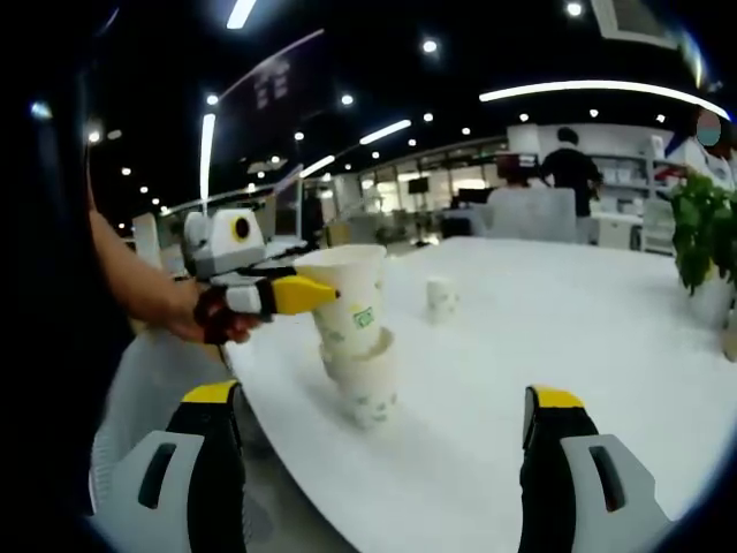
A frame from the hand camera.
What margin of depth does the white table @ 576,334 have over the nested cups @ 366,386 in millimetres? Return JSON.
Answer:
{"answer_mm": 96}
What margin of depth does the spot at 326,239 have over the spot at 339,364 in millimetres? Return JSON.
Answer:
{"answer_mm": 5400}
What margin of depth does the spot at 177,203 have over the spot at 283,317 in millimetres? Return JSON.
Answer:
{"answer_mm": 4075}
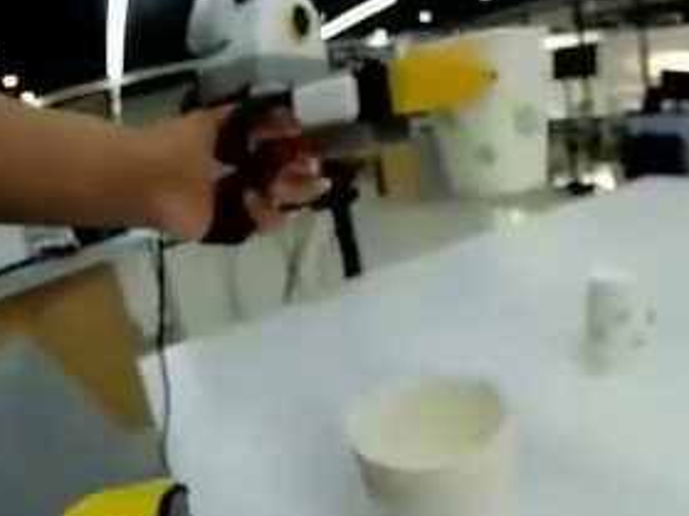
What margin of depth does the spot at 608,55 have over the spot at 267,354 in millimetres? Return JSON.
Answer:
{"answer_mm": 4214}
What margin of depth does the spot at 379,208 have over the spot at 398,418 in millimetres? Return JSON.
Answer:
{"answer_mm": 5574}
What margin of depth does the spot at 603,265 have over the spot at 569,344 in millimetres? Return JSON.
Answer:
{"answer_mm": 184}
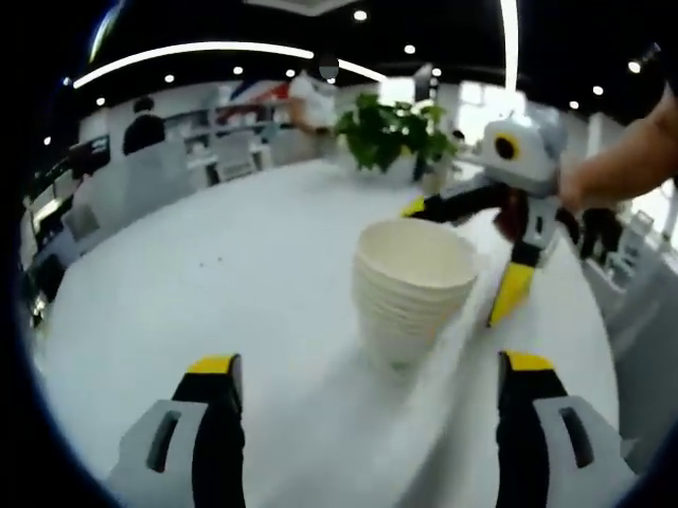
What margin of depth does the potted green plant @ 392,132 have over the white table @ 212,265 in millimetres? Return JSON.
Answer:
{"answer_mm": 245}
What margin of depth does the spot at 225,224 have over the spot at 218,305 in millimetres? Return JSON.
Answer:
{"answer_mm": 193}
